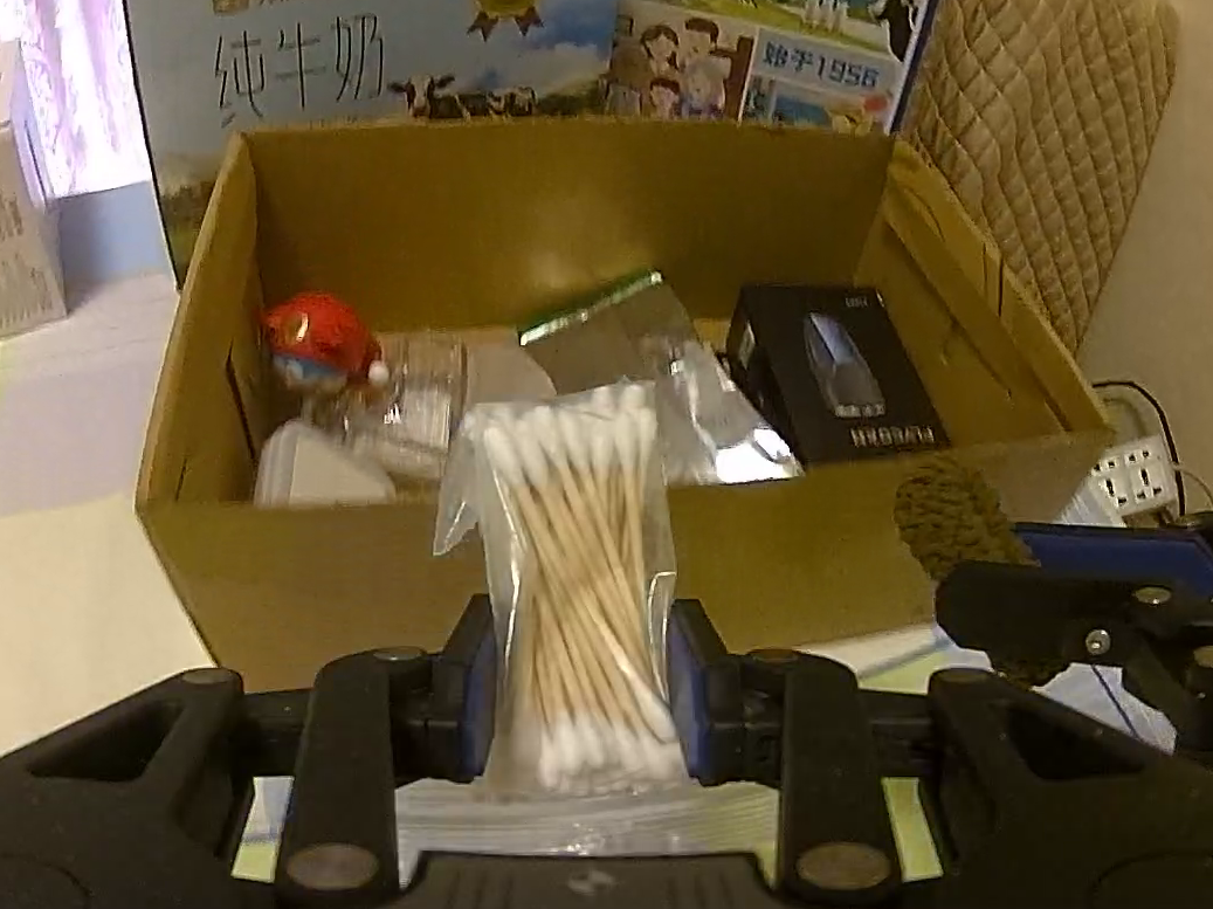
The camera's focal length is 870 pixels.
The small red toy: how wide in centimeters?

about 4.5 centimetres

Depth estimate for the brown cardboard box at (468, 224), please. [centimeters]

about 41.7 centimetres

Estimate the camera's range to the small red toy. [centimeters]

about 35.9 centimetres

